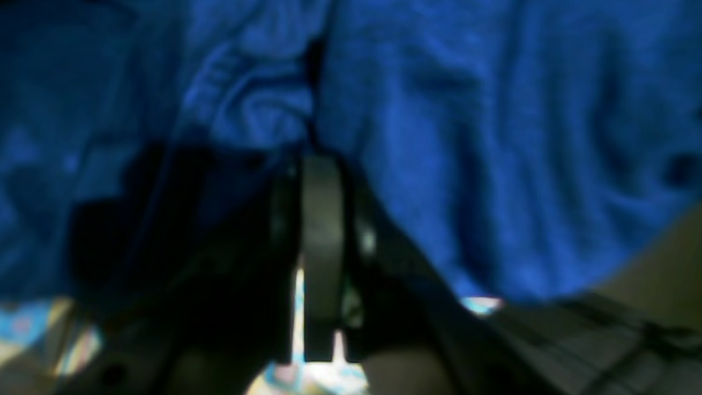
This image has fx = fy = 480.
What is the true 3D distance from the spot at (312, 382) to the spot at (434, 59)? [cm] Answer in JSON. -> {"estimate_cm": 11.3}
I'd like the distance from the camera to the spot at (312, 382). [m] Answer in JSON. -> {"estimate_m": 0.161}
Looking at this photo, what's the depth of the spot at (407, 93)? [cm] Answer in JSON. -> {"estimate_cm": 15.1}
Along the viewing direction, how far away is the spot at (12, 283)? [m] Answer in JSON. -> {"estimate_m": 0.127}
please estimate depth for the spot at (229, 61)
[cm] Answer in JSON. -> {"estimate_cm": 13.5}
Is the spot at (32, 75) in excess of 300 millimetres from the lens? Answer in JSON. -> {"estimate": false}
